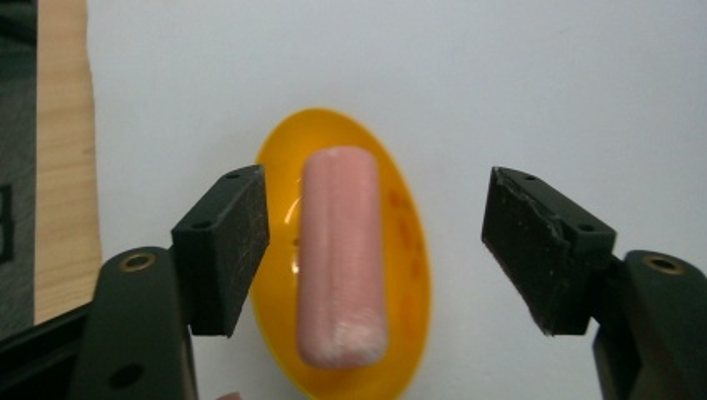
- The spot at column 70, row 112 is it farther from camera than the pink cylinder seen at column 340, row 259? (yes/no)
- Yes.
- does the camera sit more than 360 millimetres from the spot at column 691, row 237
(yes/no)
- No.
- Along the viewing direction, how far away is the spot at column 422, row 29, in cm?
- About 28.4 centimetres.
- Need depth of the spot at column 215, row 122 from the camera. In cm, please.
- About 22.6 centimetres.
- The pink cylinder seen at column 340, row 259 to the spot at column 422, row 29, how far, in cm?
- About 22.9 centimetres.
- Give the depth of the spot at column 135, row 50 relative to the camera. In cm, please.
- About 24.2 centimetres.
